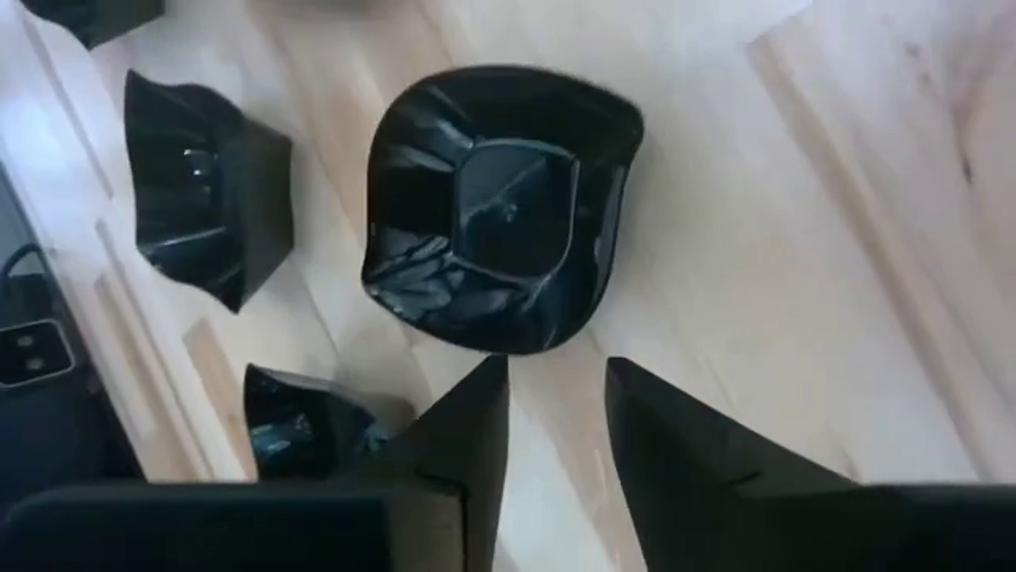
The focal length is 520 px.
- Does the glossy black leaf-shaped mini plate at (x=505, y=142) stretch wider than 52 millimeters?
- yes
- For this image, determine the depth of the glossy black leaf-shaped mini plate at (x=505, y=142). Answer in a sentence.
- The distance from the camera to the glossy black leaf-shaped mini plate at (x=505, y=142) is 144 millimeters.
